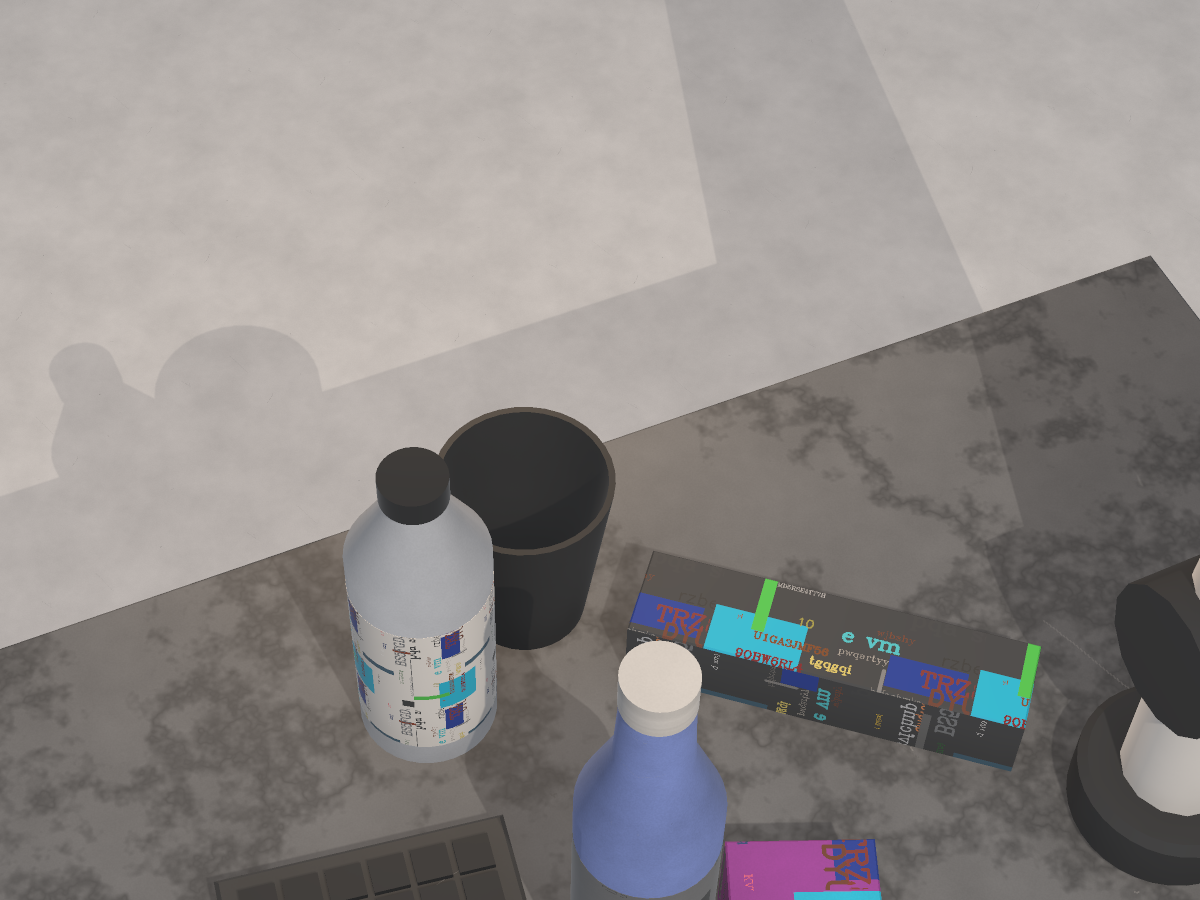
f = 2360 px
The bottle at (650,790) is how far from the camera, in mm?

875 mm

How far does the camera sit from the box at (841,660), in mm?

1070 mm

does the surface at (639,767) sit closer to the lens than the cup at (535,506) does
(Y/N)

Y

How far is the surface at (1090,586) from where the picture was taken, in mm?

1146 mm

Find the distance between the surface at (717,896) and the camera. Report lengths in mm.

1041 mm

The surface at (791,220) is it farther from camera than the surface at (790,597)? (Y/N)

Y

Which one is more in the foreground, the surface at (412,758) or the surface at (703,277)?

The surface at (412,758)

